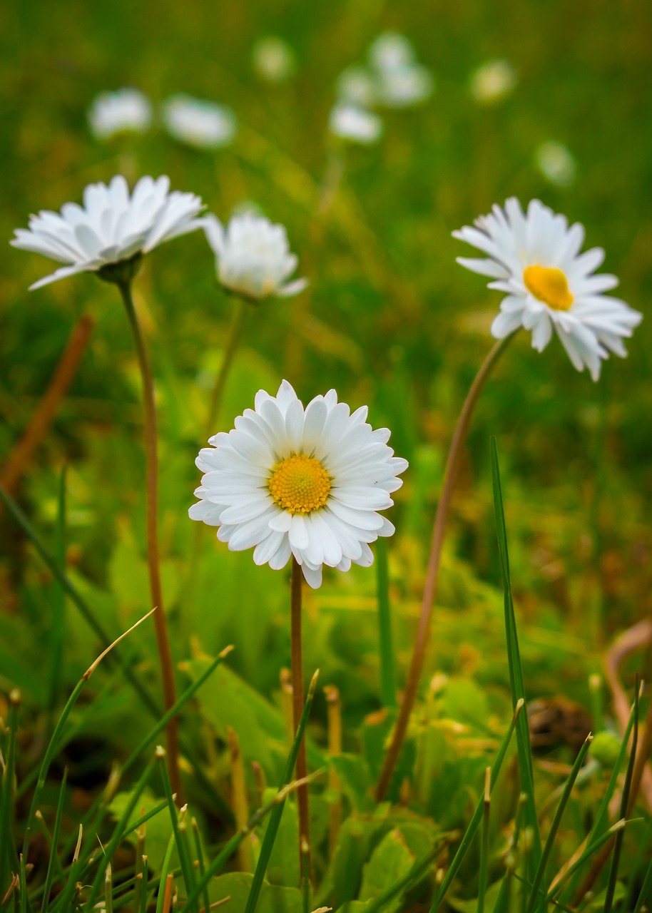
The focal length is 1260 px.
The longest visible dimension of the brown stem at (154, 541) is 3 in.
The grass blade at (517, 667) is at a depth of 6 in.
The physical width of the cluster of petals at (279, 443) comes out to 1 in.
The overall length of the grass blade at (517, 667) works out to 2 in.
